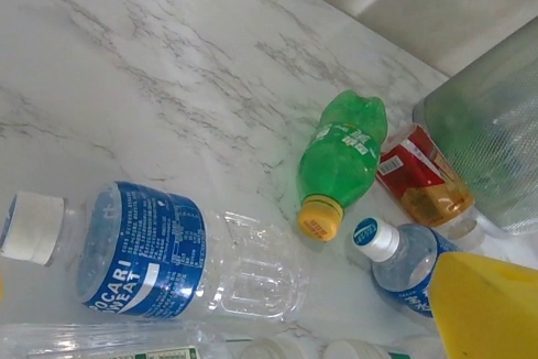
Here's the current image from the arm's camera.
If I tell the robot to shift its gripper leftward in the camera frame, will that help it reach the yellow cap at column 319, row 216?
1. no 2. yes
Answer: 1
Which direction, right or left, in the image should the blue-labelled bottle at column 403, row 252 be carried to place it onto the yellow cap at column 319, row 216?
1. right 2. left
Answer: 2
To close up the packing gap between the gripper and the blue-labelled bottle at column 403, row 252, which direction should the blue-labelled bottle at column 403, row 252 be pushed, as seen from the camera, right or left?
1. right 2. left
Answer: 2
